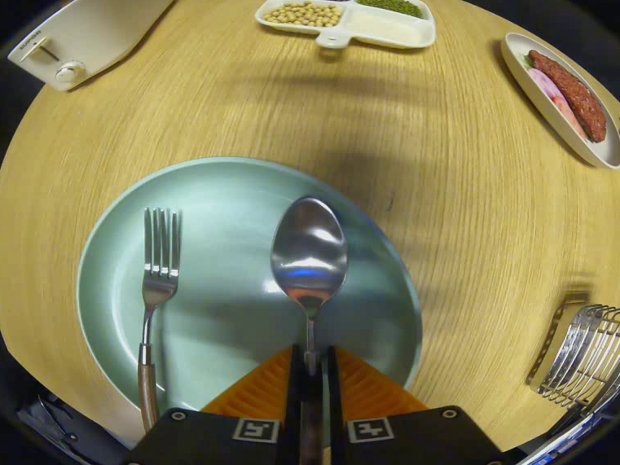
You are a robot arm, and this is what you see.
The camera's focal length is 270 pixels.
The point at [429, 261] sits 6.1in from the camera.
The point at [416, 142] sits 6.2in from the camera.
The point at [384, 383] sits 3.7in from the camera.
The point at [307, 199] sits 5.3in from the camera.
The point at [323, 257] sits 5.2in from the camera.
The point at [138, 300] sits 5.7in from the camera.
